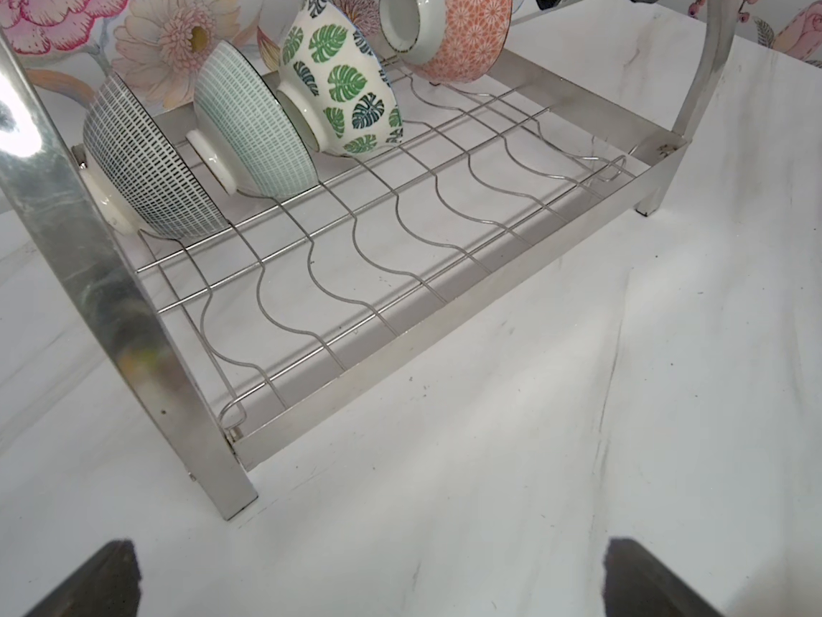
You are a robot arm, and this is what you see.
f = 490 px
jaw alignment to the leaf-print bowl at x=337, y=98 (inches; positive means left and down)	1, -2
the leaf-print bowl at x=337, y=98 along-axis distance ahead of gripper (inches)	12
